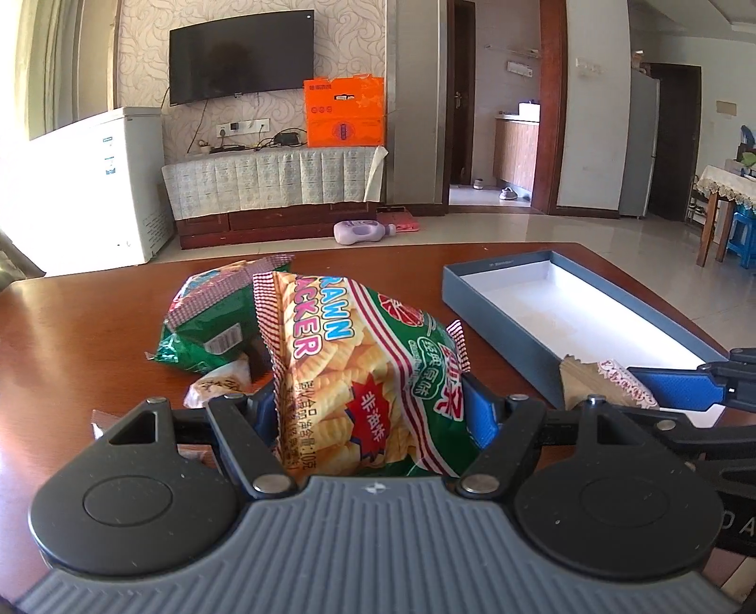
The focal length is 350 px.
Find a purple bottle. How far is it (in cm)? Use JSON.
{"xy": [362, 232], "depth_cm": 185.8}
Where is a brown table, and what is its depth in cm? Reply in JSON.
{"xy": [95, 331], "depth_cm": 33.2}
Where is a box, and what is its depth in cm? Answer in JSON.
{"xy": [496, 272], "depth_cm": 41.1}
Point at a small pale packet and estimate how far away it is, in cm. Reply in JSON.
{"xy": [218, 383], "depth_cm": 20.9}
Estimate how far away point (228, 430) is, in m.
0.078
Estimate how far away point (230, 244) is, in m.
1.910
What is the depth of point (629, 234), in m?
2.334
